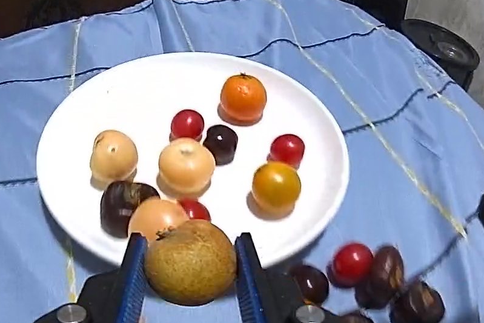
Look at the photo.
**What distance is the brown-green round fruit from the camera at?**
4 inches

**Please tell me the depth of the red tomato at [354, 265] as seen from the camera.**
9 inches

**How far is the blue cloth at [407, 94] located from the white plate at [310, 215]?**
9 inches

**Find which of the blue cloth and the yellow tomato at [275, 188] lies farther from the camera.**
the blue cloth

